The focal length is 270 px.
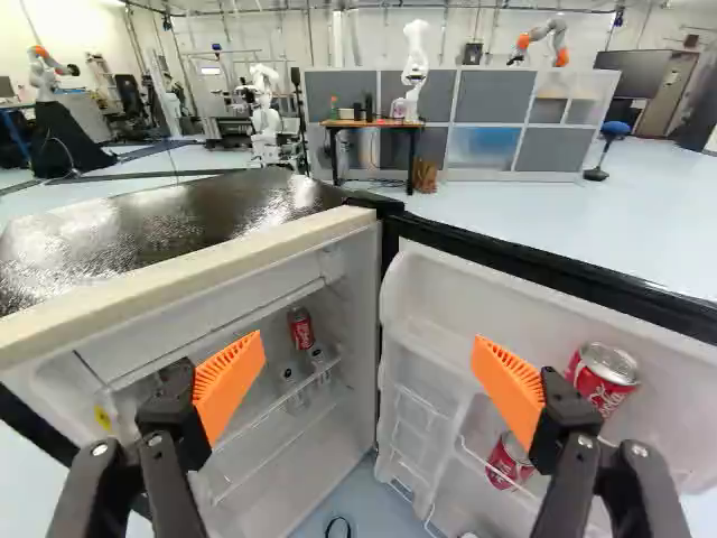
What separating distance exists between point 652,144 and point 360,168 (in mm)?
7150

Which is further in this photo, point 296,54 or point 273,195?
point 296,54

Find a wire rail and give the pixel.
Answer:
[476,454]

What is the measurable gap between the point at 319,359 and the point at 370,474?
420 mm

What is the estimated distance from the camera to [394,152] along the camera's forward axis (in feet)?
10.55

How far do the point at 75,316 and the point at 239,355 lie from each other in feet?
0.60

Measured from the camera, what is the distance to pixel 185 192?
1.550 ft

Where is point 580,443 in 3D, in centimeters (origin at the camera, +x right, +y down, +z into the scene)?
(8.1, 6.2, 10.0)

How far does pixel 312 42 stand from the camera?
5.70 meters

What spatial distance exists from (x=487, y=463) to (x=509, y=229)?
224.0cm

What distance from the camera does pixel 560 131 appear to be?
10.259ft

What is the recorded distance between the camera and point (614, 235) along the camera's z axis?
2155 mm

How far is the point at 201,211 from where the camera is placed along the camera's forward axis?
0.40m

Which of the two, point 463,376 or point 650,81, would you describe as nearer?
point 463,376

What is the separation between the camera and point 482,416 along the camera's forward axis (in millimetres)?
414

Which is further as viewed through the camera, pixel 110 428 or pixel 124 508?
pixel 110 428

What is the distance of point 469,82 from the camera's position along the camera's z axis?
287.8cm

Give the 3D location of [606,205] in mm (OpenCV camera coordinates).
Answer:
(2449, -802, 2707)
